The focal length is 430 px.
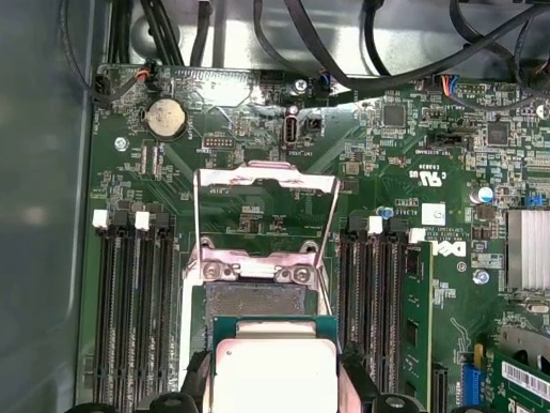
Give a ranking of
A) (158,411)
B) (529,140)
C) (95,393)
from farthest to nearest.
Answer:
(529,140) → (95,393) → (158,411)

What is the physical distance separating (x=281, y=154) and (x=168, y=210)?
6.8 centimetres

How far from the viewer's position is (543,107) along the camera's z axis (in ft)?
0.80

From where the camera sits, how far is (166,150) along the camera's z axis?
0.737 ft

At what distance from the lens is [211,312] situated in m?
0.22

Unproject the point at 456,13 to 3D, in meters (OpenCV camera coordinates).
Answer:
(0.097, -0.103, 0.227)

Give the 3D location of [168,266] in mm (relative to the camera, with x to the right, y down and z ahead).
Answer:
(-56, 31, 219)

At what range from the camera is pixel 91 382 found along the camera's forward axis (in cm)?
21.4

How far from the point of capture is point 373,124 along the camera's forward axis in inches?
9.25

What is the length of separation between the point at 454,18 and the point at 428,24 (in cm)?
2.8

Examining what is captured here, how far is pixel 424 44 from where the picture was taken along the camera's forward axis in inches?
9.98

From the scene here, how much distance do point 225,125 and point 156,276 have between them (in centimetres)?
8.8

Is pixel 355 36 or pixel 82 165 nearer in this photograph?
pixel 82 165

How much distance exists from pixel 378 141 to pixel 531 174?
0.288 feet

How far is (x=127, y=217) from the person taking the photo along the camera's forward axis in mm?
205

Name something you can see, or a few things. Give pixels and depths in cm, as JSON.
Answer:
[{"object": "cpu", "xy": [273, 383], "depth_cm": 14.8}, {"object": "motherboard socket", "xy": [257, 302], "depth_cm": 22.0}]

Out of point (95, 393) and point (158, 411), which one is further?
point (95, 393)

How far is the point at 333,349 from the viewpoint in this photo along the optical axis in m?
0.15
